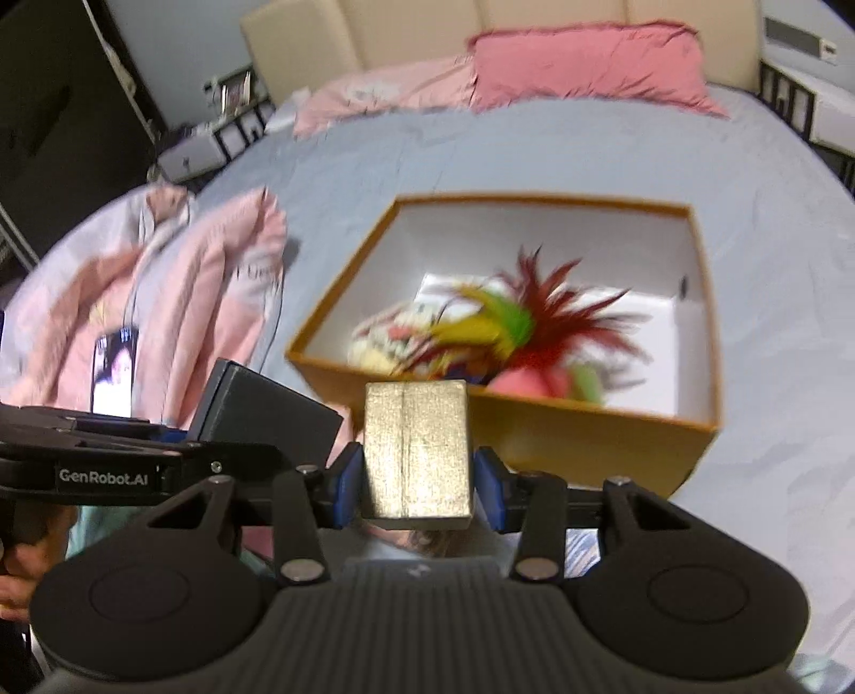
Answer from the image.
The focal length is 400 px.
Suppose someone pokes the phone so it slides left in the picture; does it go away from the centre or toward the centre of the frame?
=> away from the centre
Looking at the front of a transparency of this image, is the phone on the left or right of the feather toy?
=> left
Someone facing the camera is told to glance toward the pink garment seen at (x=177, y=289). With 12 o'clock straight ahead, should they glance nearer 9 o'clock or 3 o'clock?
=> 3 o'clock
